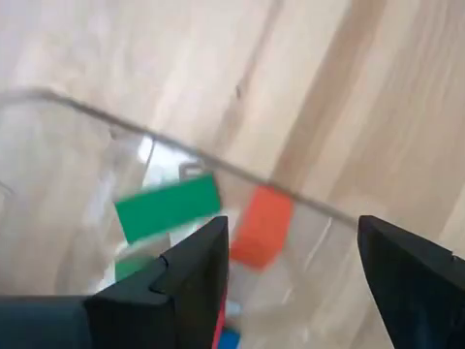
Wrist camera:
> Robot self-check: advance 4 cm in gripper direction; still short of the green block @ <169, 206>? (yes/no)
yes
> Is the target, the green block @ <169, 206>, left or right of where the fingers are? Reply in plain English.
Left for the green block @ <169, 206>.
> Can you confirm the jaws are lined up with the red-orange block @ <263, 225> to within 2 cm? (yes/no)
no
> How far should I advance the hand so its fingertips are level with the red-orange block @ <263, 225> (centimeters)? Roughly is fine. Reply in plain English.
About 9 cm.
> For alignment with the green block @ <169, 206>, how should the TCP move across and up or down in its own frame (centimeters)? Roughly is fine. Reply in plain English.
Shift 7 cm left and 3 cm down.
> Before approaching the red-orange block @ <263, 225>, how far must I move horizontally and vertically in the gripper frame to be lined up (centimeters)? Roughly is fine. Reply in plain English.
Shift 1 cm left and 4 cm down.
